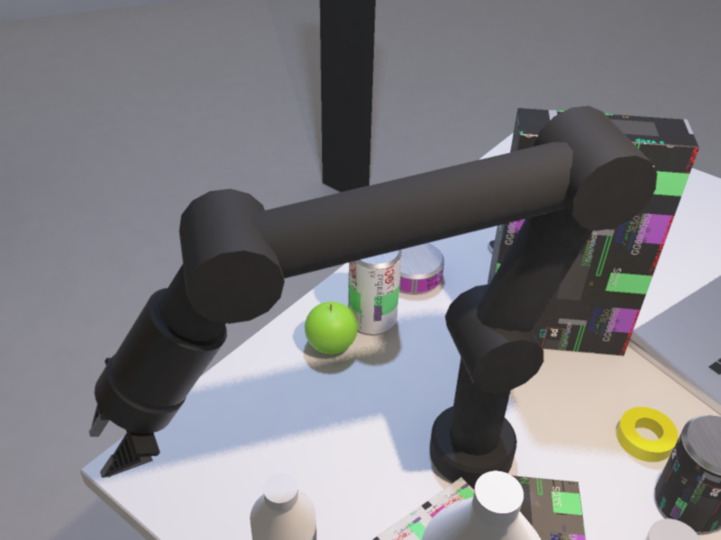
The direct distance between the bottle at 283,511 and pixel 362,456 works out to 8.3 in.
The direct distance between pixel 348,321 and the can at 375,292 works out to 2.0 in.
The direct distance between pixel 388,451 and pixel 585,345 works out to 11.8 in.
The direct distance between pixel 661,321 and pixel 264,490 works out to 24.2 in.
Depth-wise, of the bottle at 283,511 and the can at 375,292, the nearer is the bottle.
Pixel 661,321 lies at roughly 40.4 in from the camera.
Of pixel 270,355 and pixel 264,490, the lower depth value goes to pixel 264,490.
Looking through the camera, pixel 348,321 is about 37.6 in away.
